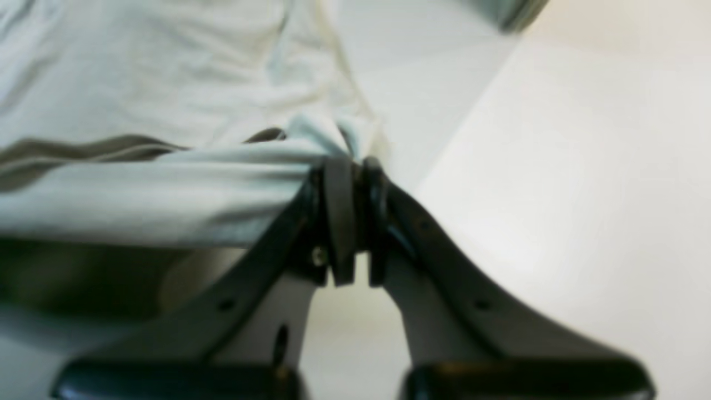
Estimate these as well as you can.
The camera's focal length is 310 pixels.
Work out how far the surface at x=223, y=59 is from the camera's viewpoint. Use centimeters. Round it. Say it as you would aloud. twenty-four centimetres
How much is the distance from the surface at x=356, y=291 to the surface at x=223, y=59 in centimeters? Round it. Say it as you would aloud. twenty-one centimetres
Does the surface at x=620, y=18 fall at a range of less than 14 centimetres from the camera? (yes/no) no
